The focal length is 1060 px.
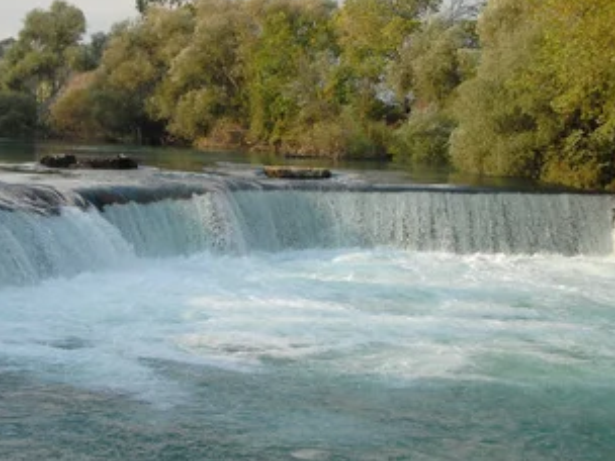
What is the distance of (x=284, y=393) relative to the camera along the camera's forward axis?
9327 millimetres

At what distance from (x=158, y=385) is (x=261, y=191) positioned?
10.9 metres

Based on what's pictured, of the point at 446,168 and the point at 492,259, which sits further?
the point at 446,168

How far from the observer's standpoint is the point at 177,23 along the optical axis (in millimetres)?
48546

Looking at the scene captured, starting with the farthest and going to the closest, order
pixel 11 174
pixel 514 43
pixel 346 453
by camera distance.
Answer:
1. pixel 514 43
2. pixel 11 174
3. pixel 346 453

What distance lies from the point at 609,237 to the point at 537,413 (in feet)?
38.6

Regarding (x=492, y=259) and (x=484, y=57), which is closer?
(x=492, y=259)

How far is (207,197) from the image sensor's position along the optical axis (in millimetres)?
18550

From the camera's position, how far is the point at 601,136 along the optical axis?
23.5m

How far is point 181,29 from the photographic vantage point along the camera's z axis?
4867 centimetres

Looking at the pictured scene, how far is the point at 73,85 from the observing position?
166 feet

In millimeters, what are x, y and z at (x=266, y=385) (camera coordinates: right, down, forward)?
(-378, 1388, 9569)

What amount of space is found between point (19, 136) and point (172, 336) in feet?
137

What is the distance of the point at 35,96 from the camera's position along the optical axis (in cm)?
5646

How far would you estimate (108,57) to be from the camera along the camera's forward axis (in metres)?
49.7

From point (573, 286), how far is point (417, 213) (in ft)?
13.8

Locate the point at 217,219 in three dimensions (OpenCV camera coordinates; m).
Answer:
(-1.56, -0.19, 18.29)

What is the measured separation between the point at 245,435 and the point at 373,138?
29786 millimetres

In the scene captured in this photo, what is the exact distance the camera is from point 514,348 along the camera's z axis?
1162cm

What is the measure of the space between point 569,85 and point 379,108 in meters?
15.5

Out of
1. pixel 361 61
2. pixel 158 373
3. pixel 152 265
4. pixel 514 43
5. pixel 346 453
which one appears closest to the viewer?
pixel 346 453

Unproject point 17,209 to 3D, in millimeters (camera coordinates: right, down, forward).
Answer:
(-4214, -302, 15047)

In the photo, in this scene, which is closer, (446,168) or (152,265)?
(152,265)
